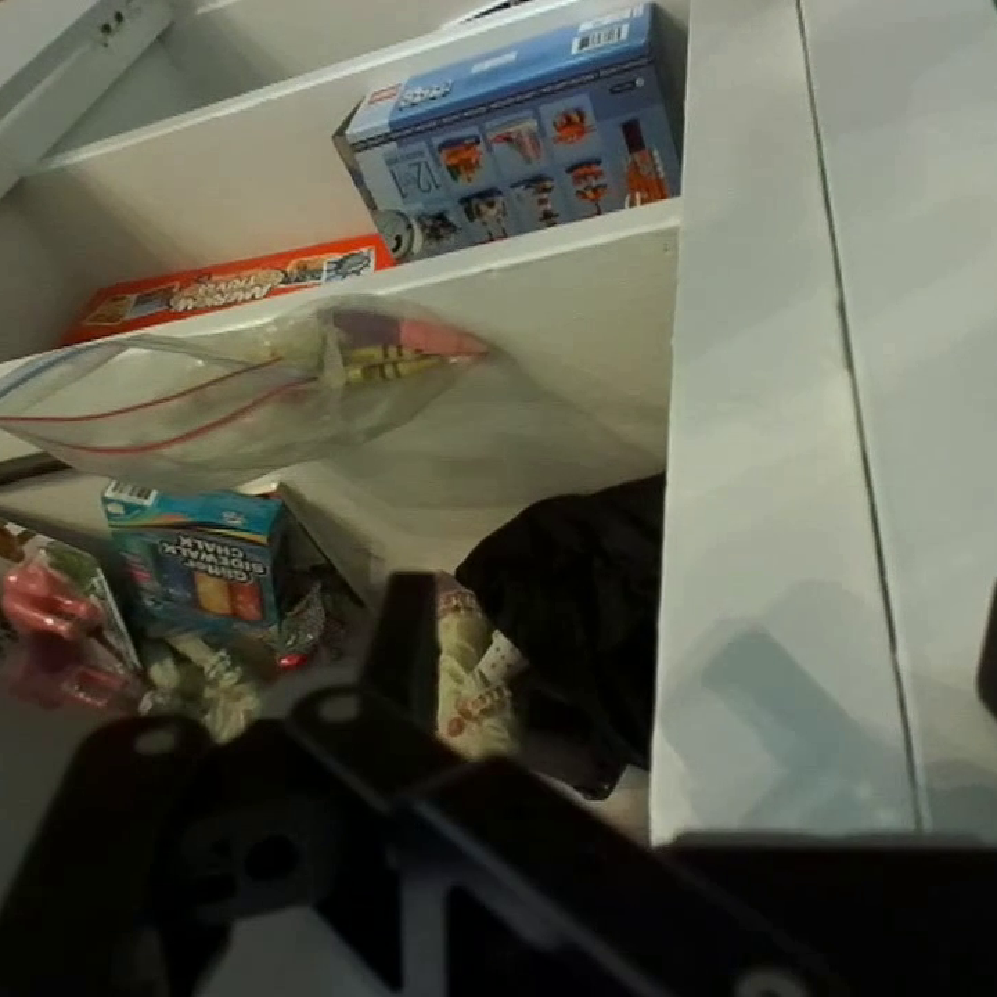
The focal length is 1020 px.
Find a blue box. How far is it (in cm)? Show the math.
Pixel: (503, 147)
Edge pixels: (352, 175), (663, 98)
Span in the image = √((663 − 352)² + (175 − 98)²) = 320 px
Physical span ≈ 19.7 cm
Distance from the camera = focal length × physical span / span in the image = 1020 × 19.7 / 320 = 62.8 cm
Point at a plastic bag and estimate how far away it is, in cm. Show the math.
Pixel: (165, 413)
Edge pixels: (24, 438), (473, 360)
Span in the image = √((473 − 24)² + (438 − 360)²) = 456 px
Physical span ≈ 17.5 cm
Distance from the camera = focal length × physical span / span in the image = 1020 × 17.5 / 456 = 39.1 cm
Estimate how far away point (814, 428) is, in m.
0.241
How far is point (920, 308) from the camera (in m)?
0.255
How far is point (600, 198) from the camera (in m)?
0.628
